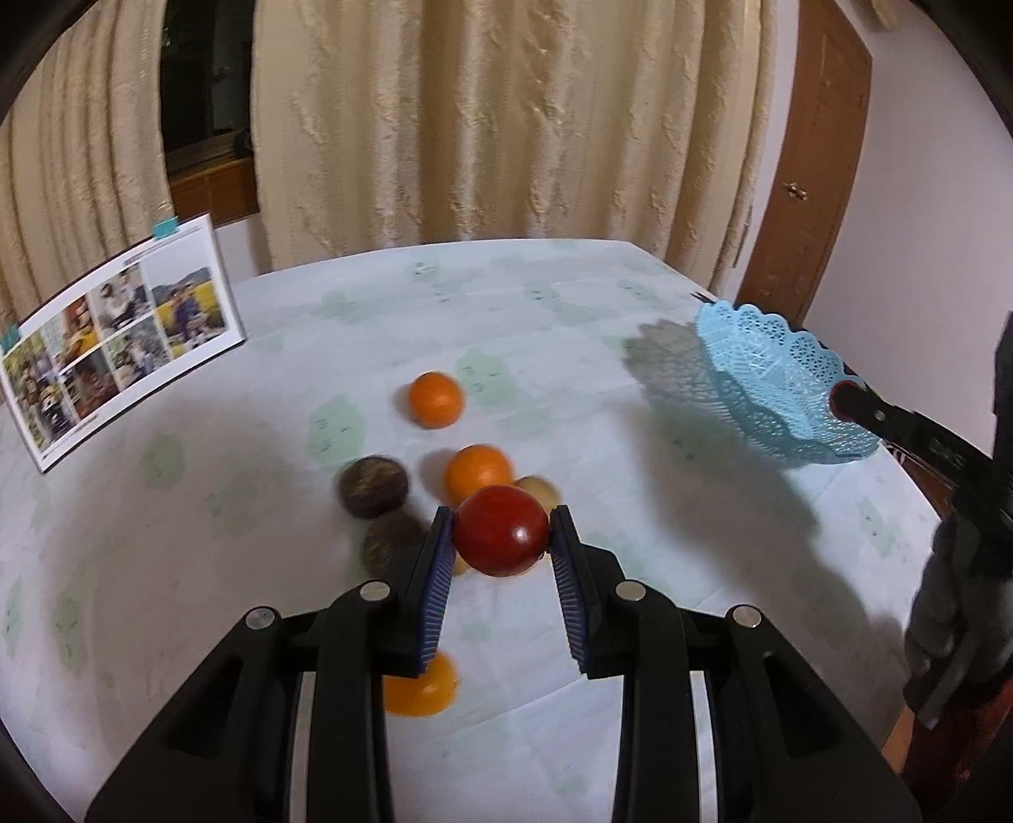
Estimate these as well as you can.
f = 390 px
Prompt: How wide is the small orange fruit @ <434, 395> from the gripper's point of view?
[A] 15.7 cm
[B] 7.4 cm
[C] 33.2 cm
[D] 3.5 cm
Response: D

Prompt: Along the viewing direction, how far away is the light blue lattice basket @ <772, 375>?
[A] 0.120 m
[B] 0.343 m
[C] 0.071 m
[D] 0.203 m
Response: B

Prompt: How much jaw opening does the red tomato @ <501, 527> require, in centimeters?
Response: 2.8 cm

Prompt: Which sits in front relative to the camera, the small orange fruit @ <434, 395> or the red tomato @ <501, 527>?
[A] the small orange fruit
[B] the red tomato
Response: B

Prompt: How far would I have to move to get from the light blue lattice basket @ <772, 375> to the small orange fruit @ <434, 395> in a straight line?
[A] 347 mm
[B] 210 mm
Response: A

